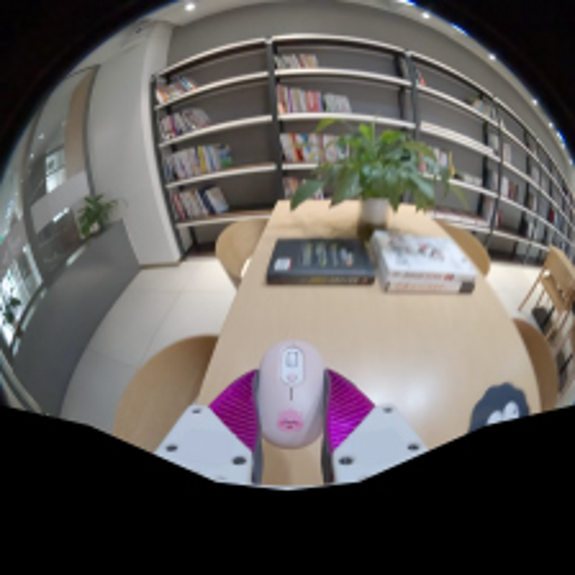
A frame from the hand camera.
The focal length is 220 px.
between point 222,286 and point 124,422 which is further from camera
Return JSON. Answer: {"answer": "point 222,286"}
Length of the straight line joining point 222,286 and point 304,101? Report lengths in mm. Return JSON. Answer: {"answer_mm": 1708}
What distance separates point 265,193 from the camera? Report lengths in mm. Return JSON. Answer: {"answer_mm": 2008}
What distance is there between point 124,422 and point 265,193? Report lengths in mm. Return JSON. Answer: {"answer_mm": 2080}
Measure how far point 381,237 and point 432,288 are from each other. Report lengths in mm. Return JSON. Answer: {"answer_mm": 200}
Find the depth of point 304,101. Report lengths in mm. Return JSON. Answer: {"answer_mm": 1299}
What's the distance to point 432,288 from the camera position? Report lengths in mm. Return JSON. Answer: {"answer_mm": 448}
